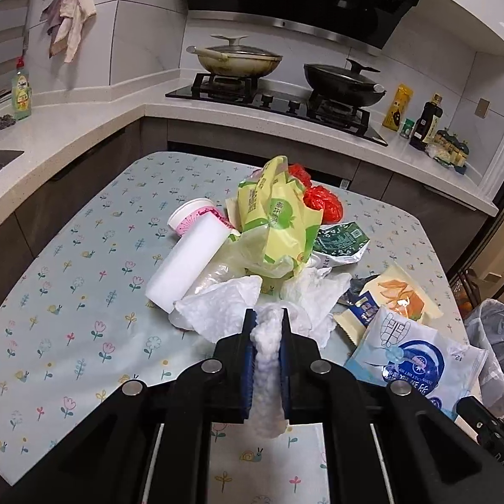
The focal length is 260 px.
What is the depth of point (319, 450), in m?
0.188
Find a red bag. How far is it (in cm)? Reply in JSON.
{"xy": [318, 197], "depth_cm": 43.2}
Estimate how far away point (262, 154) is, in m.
0.740
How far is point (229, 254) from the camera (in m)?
0.263
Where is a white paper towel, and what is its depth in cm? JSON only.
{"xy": [186, 260], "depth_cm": 23.1}
